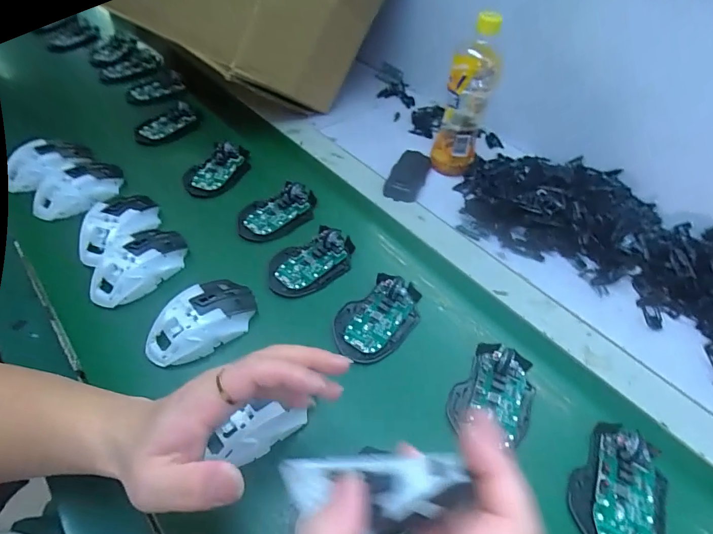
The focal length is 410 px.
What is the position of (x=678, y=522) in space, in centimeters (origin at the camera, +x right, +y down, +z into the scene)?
(27.0, 21.5, 34.2)

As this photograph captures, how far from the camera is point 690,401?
0.419m

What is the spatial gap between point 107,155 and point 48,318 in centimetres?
28.6

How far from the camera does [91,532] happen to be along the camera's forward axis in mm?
314

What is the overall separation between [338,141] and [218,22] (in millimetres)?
293

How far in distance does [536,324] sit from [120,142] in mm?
660

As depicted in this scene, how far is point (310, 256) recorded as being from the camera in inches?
20.06

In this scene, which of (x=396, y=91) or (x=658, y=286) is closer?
(x=658, y=286)

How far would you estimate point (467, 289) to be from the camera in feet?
1.650

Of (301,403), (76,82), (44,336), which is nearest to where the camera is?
(301,403)

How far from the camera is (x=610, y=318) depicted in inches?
19.11

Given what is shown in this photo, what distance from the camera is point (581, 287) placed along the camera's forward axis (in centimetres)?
51.2

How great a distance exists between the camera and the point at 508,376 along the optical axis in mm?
411

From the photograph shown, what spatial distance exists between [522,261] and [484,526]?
1.390ft

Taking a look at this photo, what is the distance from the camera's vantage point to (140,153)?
0.629m

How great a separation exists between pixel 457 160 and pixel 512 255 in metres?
0.176

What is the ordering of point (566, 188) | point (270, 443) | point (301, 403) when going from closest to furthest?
point (301, 403) < point (270, 443) < point (566, 188)

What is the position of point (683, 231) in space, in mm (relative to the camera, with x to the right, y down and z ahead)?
(433, -47, 539)

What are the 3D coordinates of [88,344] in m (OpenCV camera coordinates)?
(-0.282, 0.082, 0.430)

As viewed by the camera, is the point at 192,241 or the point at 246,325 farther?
the point at 192,241

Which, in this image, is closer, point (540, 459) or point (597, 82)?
point (540, 459)

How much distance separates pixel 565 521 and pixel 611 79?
592 mm

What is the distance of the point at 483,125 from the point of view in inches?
27.09
